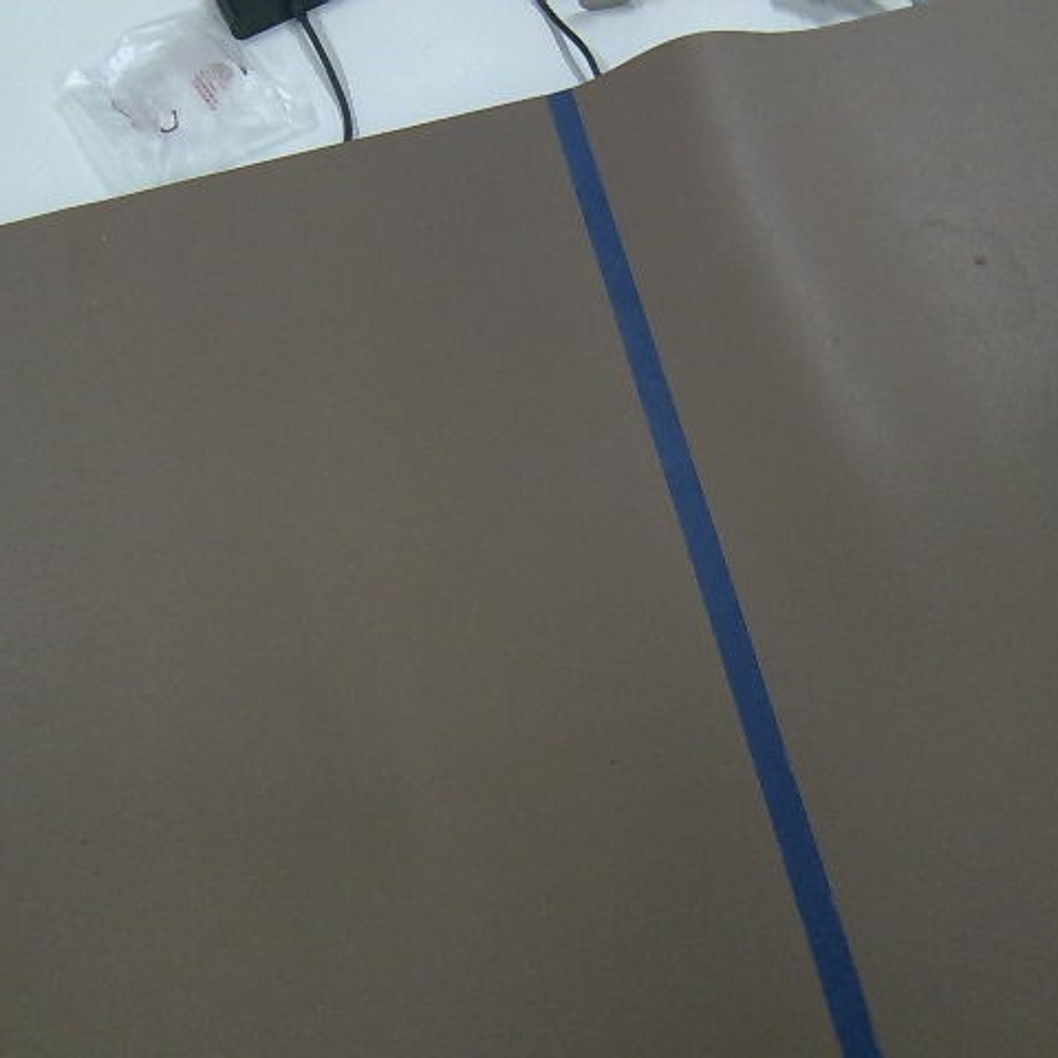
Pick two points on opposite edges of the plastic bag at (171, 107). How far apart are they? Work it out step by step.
Physical span ≈ 9.8 cm
Edge pixels: (86, 156), (249, 63)
Span in the image = √((249 − 86)² + (156 − 63)²) = 188 px
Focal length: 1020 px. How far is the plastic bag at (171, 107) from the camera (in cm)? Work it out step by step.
Depth = focal length × physical span ÷ span in the image = 1020 × 9.8 ÷ 188 = 53.2 cm
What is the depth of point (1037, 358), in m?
0.336
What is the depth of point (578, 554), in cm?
32.5
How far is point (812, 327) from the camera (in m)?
0.347
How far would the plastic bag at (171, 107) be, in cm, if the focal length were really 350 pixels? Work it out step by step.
Depth = focal length × physical span ÷ span in the image = 350 × 9.8 ÷ 188 = 18.2 cm
